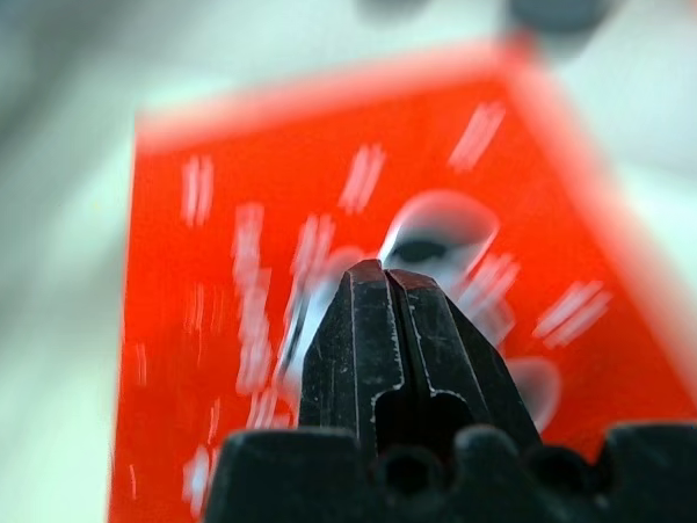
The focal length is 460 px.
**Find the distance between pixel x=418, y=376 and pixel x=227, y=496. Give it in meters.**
I get 0.03 meters.

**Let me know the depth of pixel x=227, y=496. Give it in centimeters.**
That's 5 centimeters.

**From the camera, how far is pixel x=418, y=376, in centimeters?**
Looks like 7 centimeters.

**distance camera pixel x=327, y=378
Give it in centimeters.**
I'd estimate 7 centimeters.

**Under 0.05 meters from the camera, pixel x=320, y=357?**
no

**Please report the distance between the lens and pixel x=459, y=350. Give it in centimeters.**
Around 7 centimeters.

